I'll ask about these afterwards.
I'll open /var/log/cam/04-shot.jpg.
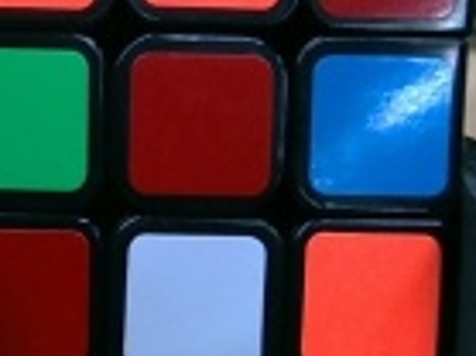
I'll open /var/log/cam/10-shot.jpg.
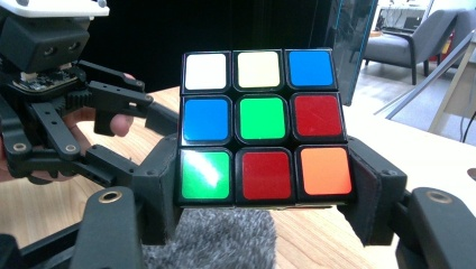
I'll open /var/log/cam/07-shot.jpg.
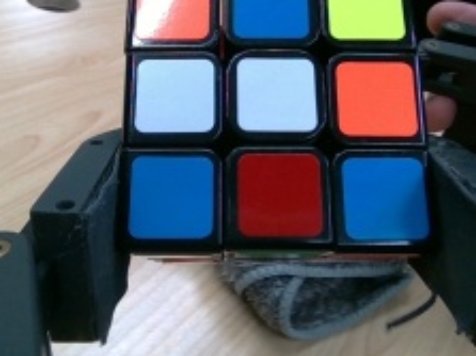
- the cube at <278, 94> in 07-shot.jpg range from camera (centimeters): 9.2
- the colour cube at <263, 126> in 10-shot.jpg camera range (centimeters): 8.6
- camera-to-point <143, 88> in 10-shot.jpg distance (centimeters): 21.6
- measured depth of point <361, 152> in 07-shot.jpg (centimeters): 9.0
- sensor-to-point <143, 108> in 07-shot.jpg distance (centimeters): 9.2
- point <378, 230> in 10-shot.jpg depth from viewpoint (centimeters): 7.3
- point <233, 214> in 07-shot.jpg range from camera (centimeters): 8.8
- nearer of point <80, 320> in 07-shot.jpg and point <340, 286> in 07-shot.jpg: point <80, 320> in 07-shot.jpg
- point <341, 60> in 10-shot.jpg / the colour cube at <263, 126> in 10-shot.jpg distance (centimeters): 192.2
